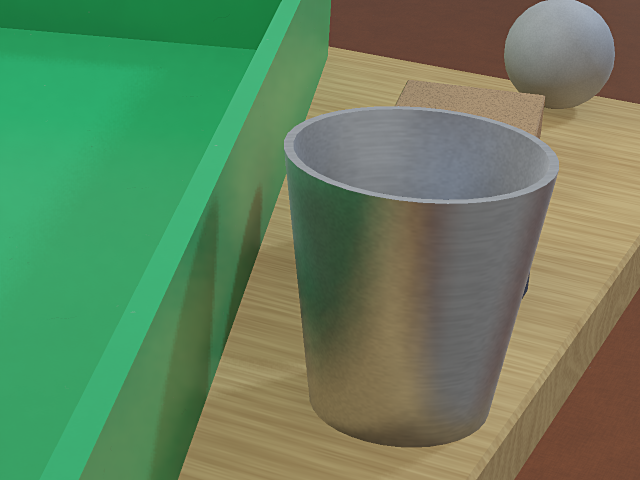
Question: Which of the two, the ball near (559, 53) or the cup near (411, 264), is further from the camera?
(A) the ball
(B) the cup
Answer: A

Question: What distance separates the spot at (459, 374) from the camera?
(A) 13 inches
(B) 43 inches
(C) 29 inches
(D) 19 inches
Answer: D

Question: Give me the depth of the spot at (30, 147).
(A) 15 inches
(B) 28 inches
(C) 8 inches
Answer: B

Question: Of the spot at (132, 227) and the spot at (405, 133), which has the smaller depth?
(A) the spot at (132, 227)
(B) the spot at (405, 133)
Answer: B

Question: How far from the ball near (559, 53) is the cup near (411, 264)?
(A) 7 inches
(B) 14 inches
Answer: B

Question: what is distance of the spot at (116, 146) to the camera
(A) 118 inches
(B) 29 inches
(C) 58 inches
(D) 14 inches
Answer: B

